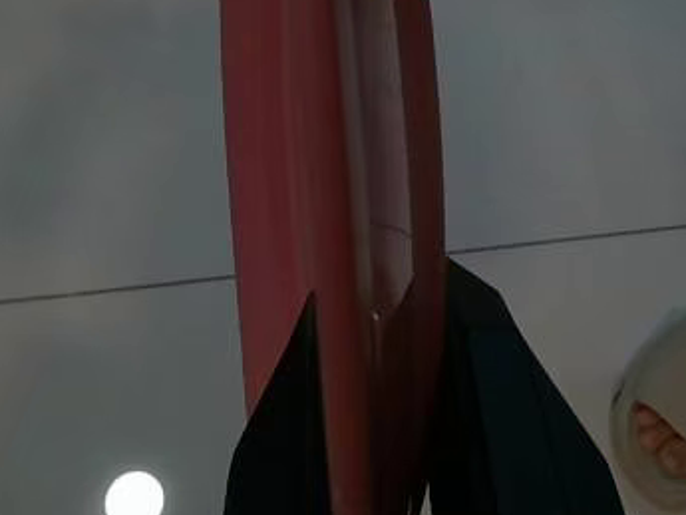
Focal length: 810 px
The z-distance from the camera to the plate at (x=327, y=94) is 69 mm.
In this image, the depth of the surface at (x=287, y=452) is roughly 71 mm.
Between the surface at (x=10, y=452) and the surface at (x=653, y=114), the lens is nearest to the surface at (x=10, y=452).
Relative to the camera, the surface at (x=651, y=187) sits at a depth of 873 mm.
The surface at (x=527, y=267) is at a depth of 833 mm.
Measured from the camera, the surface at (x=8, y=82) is 910 mm away.
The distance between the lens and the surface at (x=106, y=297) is 806 mm.
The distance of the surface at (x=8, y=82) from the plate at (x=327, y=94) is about 943 mm.
